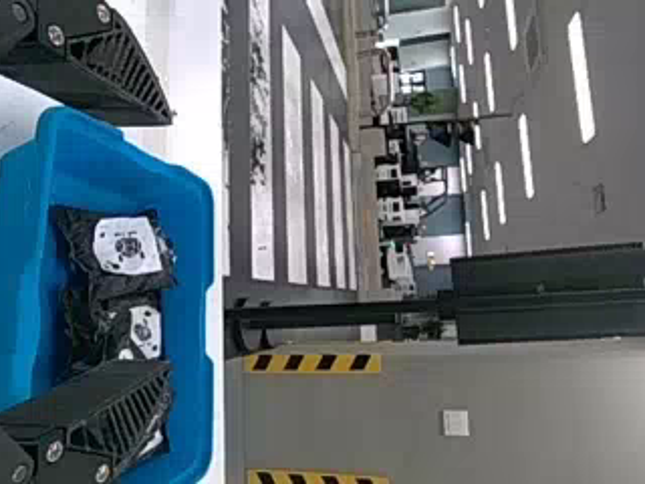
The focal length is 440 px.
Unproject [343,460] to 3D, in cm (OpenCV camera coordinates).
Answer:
(11.4, 117.2, 233.5)

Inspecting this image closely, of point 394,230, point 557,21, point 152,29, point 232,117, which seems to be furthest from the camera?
point 394,230

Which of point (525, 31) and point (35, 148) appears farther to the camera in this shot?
point (525, 31)

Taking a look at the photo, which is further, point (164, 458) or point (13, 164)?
point (164, 458)

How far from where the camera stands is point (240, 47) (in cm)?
281.9

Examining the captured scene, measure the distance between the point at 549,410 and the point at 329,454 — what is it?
1.15 meters

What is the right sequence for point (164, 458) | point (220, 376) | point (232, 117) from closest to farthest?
point (164, 458), point (220, 376), point (232, 117)

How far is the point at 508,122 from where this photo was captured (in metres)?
6.99

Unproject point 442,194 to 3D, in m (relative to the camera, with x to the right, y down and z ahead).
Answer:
(2.597, -1.024, 9.421)

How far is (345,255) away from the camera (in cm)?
593.4

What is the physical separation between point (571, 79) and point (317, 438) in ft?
14.45

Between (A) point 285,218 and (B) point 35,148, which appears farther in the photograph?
(A) point 285,218

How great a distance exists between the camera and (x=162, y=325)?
487 mm

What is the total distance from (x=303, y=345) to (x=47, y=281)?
2.48m

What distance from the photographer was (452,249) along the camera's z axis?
9244 millimetres

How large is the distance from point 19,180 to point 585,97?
15.891 feet

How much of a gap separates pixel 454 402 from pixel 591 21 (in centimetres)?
371.5

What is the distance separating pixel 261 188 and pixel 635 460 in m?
2.58

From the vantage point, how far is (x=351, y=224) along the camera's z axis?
665.9 centimetres

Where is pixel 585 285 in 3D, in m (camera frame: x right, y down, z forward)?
(0.950, 0.157, 1.556)

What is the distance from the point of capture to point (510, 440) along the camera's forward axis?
7.104 ft

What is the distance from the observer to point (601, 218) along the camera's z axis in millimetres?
4032

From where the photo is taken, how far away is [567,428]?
2.12 meters
